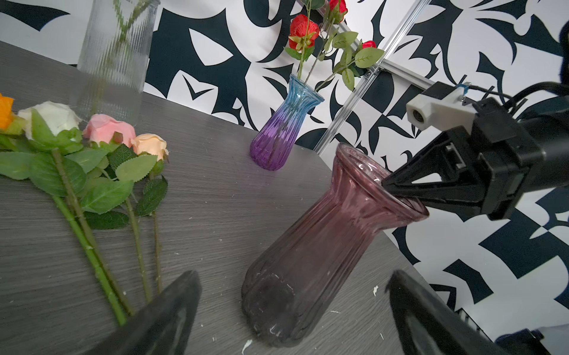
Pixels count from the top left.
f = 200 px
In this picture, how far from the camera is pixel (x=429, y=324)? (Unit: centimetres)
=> 6.8 cm
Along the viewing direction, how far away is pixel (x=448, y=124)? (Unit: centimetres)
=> 22.5 cm
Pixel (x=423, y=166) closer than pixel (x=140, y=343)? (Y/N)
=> N
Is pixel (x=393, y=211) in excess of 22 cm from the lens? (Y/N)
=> N
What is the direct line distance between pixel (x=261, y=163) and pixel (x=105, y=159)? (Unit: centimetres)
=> 31.6 cm
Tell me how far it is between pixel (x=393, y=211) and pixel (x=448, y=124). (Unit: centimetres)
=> 13.5 cm
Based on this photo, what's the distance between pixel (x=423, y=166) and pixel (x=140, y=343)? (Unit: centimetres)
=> 24.1 cm
